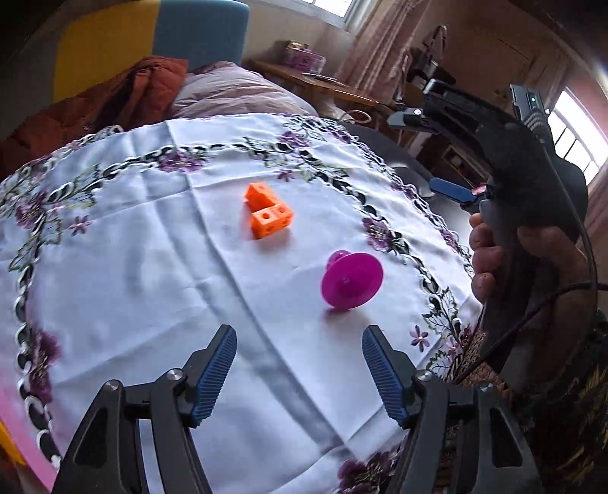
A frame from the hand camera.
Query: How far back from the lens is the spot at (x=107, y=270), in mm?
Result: 149 millimetres
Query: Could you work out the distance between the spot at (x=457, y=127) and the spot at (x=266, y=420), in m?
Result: 0.234 metres
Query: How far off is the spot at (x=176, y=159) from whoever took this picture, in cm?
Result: 25.3 centimetres
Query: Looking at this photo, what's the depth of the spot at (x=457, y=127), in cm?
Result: 10.7 centimetres
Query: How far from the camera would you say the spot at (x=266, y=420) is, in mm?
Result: 132 millimetres
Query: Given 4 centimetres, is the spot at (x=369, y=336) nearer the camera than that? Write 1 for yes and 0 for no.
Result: 0
